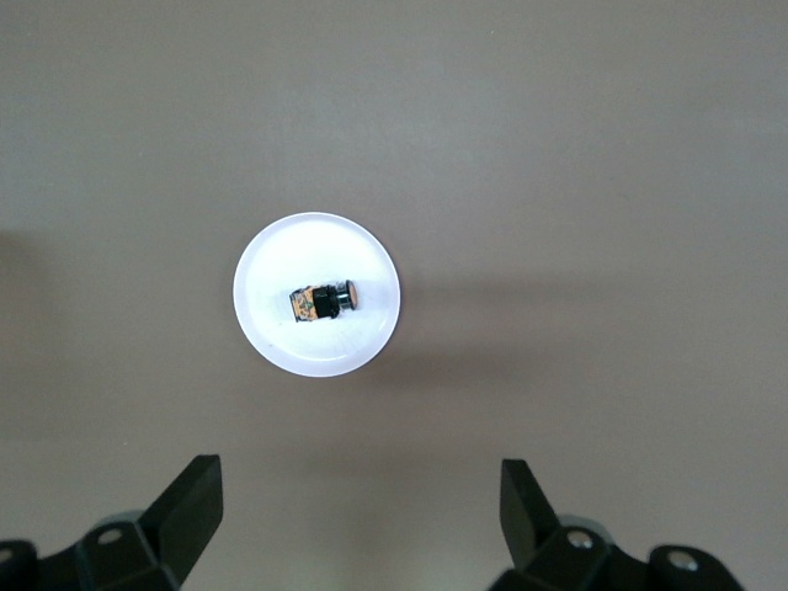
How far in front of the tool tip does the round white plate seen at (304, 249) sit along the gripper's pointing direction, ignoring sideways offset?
0.376 m

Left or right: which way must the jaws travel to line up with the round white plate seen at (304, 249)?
left

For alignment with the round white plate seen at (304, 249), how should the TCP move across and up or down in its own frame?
0.088 m left / 0.070 m up

